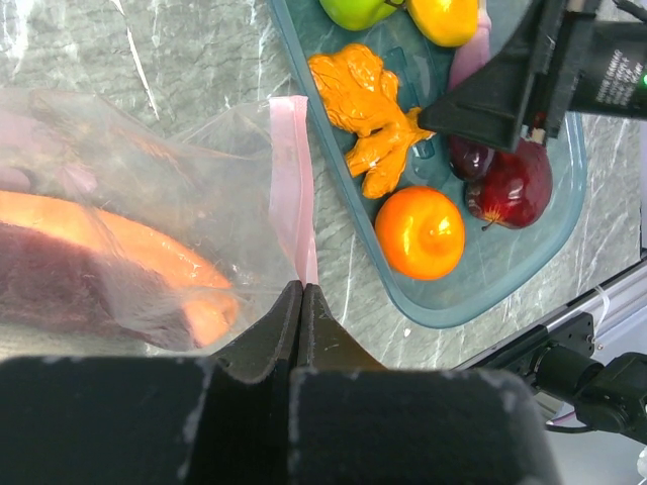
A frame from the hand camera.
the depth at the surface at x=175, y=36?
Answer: About 28.3 cm from the camera.
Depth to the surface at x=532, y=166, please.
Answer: Maybe 37.3 cm.
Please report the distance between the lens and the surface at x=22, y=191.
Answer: About 26.0 cm.
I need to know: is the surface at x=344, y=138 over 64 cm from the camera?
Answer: no
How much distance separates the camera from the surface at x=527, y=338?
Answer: It's about 50.0 cm away.
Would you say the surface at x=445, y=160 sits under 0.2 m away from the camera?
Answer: no
